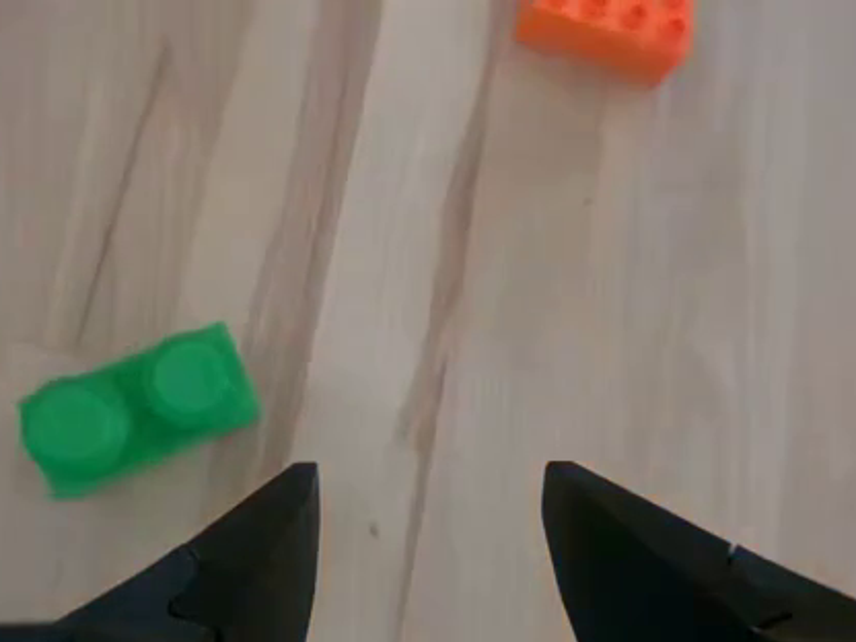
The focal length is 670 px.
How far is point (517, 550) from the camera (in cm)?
22.7
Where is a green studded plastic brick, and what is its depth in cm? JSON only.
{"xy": [114, 418], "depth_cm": 17.7}
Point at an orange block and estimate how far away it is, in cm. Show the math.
Position in the image: (632, 33)
Edges: (521, 42), (690, 42)
Apparent size = 690 − 521 = 169 px
Real size ≈ 6.2 cm
Depth = focal length × real size / apparent size = 670 × 6.2 / 169 = 24.6 cm
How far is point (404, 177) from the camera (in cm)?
24.1
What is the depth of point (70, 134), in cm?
22.3
